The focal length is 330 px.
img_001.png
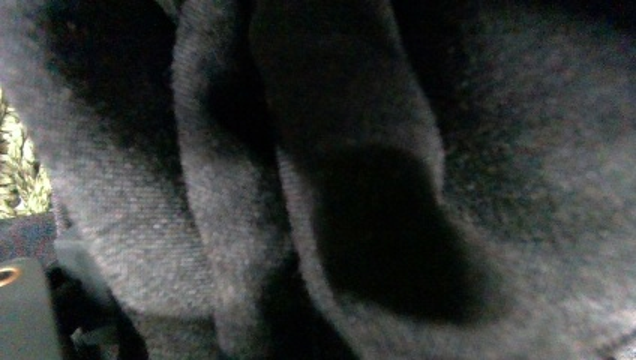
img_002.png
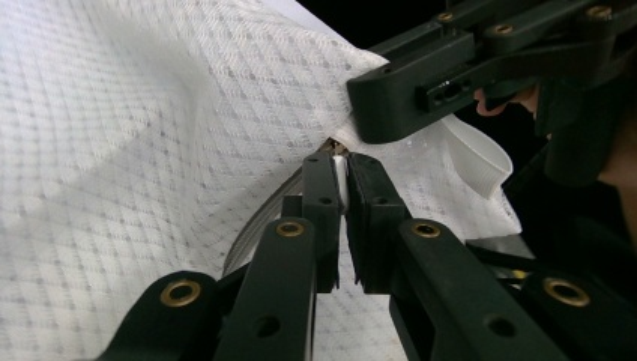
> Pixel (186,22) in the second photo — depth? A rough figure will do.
13cm.
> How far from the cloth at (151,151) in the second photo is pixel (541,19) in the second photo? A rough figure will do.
16cm.
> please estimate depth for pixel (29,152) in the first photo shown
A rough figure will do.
11cm.
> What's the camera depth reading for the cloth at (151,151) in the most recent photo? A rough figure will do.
14cm.
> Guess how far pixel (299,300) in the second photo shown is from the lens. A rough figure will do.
5cm.
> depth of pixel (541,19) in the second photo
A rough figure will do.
11cm.
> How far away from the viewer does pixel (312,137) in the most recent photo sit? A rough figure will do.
12cm.
